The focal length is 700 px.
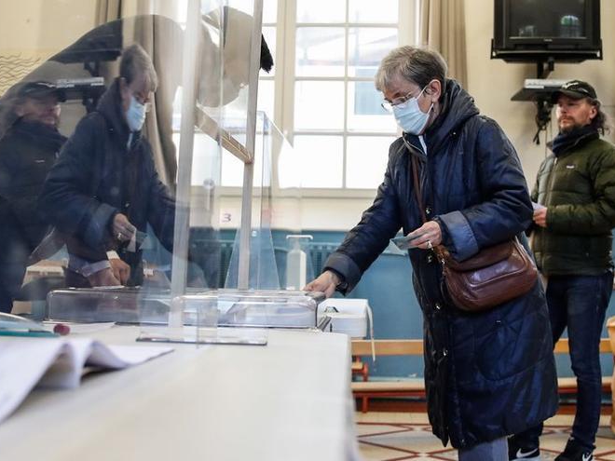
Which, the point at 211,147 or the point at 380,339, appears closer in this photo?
the point at 211,147

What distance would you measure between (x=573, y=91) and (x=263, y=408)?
2.33m

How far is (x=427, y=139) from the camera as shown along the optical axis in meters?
1.50

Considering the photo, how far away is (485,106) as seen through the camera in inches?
160

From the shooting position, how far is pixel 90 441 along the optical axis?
1.11ft

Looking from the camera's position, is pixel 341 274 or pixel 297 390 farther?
pixel 341 274

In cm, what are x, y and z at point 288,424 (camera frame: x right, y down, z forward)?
(-1, 11, 38)

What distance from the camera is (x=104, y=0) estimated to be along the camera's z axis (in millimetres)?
953

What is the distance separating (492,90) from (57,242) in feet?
11.6

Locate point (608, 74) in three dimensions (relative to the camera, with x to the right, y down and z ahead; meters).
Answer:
(1.75, -0.91, 4.05)

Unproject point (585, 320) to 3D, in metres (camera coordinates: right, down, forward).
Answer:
(0.94, 0.31, 2.34)

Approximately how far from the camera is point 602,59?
396cm

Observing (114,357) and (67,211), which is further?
(67,211)

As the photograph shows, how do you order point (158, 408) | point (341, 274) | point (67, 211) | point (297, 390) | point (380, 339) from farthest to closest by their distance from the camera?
point (380, 339) > point (341, 274) > point (67, 211) > point (297, 390) > point (158, 408)

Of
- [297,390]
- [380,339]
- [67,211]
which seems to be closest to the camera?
[297,390]

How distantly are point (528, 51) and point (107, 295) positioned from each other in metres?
3.30

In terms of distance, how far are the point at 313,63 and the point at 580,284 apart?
2552mm

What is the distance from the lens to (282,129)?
4279 mm

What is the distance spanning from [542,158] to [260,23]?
2.84 m

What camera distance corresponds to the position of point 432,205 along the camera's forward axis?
4.90 feet

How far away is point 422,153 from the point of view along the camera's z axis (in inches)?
59.2

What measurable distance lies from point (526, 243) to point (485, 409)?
0.40m

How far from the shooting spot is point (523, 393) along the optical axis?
1383 millimetres
